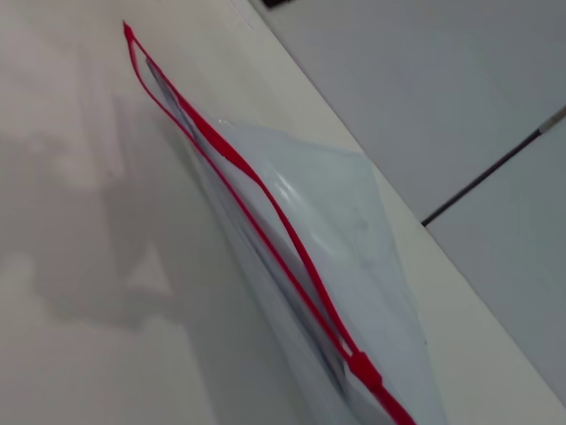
From this vantage point, how far off is the spot at column 422, row 177? Reply in plain English.
Its depth is about 17.6 inches.
Tell me the distance from the viewpoint to the spot at column 412, row 91. Reply in plain English.
It's roughly 16.9 inches from the lens.
Distance of the spot at column 6, row 168 from the lens? Reply in plain English.
The spot at column 6, row 168 sits about 11.9 inches away.
